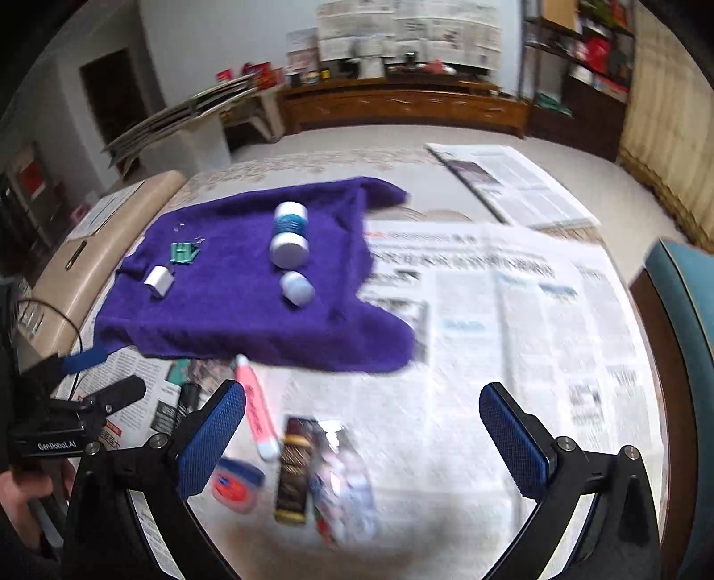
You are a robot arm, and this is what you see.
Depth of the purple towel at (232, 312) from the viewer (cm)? Maybe 24.4 cm.
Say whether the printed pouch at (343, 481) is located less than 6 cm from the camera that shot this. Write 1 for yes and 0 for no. 0
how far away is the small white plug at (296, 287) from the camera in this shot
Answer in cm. About 23.0 cm.
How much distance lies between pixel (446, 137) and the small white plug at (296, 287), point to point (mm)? Looks like 1753 mm.
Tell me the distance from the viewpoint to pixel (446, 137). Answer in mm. It's about 1483 mm away.
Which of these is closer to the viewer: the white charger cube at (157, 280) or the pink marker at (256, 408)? The pink marker, it seems.
